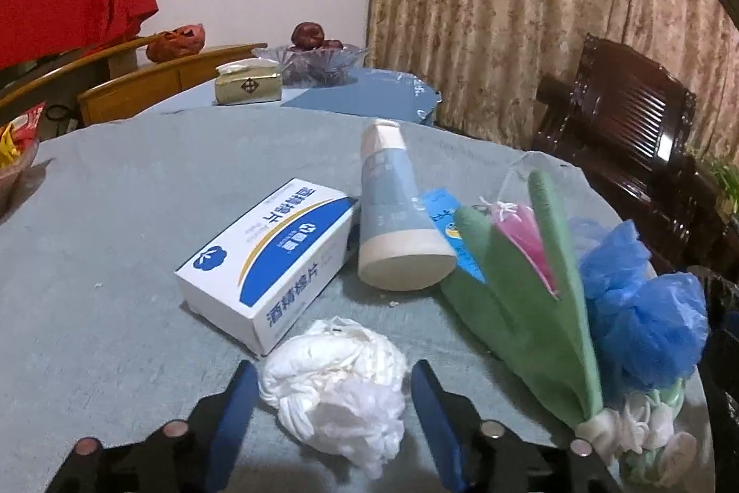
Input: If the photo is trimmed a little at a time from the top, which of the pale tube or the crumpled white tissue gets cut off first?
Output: the pale tube
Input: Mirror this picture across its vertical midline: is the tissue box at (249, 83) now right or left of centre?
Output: right
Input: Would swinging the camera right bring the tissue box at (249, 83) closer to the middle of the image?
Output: no
